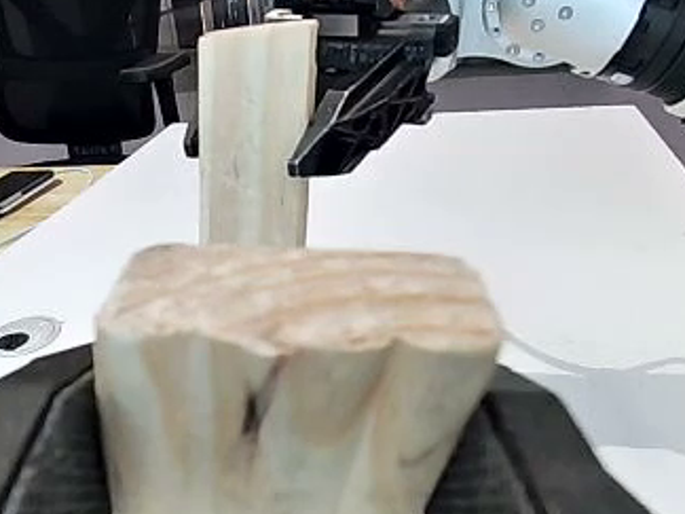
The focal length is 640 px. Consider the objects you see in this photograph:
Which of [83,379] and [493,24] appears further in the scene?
[493,24]

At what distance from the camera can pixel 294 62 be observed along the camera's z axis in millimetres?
211

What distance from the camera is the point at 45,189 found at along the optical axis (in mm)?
835

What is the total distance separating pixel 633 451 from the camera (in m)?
0.365

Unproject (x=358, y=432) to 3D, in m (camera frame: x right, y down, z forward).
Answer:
(0.002, 0.020, 0.070)

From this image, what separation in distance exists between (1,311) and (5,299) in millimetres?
23

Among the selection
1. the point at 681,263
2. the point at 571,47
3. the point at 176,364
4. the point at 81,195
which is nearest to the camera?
the point at 176,364

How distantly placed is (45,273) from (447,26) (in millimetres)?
468

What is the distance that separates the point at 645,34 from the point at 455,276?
27.9cm

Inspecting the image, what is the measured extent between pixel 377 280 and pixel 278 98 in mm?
146

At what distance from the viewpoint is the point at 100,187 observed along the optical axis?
81.8 cm

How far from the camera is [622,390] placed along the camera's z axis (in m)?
0.417

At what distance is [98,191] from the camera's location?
2.656ft

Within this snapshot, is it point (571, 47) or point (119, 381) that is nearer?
point (119, 381)

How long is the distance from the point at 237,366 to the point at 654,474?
0.350 meters

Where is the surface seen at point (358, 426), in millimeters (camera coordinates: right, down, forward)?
(2, 19, 70)

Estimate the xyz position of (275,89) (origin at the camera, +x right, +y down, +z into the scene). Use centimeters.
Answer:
(-2.2, -5.2, 21.0)

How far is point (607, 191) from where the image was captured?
73.1cm

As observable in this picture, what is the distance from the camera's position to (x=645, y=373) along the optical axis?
1.422ft

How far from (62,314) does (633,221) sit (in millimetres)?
536

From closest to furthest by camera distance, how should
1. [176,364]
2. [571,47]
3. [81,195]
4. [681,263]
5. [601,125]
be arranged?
[176,364], [571,47], [681,263], [81,195], [601,125]

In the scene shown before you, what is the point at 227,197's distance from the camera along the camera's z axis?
8.69 inches

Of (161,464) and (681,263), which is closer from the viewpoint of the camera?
(161,464)
